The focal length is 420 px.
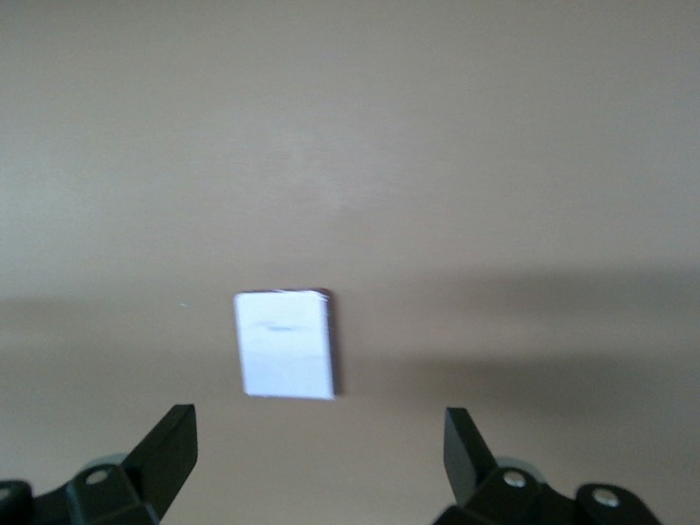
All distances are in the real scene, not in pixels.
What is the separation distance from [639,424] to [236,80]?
0.389 meters

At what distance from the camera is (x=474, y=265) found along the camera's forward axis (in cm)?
30.5

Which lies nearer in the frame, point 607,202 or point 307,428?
point 607,202

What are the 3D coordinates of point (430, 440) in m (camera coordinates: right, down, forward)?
(0.060, 0.136, 0.326)

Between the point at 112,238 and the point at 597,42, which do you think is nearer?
the point at 597,42

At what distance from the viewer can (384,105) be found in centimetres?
30.7

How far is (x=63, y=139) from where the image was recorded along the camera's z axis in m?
0.370

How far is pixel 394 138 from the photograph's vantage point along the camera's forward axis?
30.8 cm

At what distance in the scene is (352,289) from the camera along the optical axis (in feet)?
1.074

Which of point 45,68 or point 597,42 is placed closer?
point 597,42

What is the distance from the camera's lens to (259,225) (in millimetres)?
338

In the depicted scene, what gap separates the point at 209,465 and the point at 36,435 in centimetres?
18.9

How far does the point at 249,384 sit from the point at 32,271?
0.245 meters

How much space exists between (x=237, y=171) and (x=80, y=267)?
0.179m

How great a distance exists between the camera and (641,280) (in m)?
0.282

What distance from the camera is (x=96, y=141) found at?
0.363 meters

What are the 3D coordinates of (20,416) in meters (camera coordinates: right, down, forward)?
(-0.329, 0.150, 0.415)

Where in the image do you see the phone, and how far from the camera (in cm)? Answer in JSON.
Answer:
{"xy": [284, 345], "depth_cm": 32.3}
